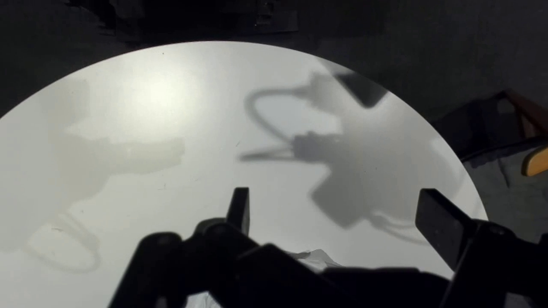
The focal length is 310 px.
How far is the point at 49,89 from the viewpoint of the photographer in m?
0.440

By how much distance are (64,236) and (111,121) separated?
19.2 centimetres

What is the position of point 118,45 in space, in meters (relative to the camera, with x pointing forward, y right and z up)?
(1.240, -0.618, 0.437)

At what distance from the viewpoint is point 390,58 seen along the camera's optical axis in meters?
1.377

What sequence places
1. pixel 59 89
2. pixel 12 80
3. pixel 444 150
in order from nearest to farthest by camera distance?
pixel 59 89, pixel 444 150, pixel 12 80

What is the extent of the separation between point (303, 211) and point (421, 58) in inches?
46.51

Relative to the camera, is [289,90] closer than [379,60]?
Yes

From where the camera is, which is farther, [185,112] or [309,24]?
[309,24]

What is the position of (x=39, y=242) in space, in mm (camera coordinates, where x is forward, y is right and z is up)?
(474, -356, -131)

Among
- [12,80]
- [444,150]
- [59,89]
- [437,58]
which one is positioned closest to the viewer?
[59,89]

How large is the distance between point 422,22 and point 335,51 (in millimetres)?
398

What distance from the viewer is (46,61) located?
4.002 ft

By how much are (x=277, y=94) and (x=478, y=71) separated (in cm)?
134.0

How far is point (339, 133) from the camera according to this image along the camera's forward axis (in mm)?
494

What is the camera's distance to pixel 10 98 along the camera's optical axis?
1.232 meters

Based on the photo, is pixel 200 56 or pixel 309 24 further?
pixel 309 24

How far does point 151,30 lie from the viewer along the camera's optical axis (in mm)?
1241

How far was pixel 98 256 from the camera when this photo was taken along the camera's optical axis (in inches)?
19.22

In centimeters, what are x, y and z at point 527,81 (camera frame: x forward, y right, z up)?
(143.3, 114.9, 34.1)

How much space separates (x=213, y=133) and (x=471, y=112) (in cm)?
140.5

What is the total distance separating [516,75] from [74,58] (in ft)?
6.201

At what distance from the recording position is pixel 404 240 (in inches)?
21.33

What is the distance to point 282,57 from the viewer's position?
46.3 centimetres
